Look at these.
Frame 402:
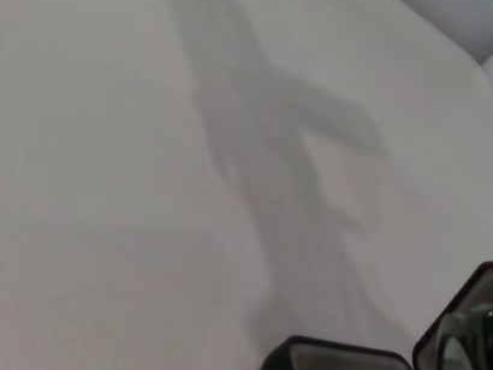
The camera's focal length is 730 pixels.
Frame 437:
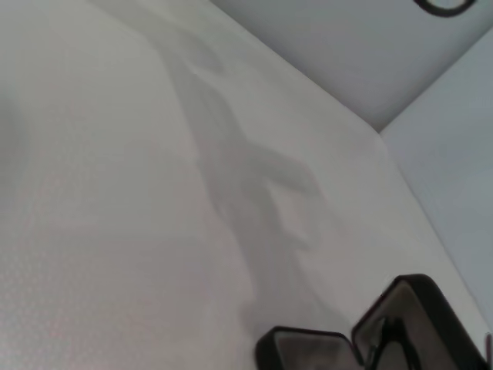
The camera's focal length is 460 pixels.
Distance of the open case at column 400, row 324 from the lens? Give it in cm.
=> 21.1 centimetres
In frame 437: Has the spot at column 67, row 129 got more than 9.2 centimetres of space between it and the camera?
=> Yes
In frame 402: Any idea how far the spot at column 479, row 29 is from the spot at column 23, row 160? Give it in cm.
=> 55.3 centimetres
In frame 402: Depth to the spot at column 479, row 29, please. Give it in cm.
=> 66.7 centimetres
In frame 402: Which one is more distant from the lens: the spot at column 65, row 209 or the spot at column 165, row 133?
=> The spot at column 165, row 133
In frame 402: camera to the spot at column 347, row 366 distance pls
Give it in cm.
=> 23.8 centimetres
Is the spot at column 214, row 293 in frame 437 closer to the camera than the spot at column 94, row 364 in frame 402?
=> No
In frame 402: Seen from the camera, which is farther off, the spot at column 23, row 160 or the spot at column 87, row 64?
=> The spot at column 87, row 64
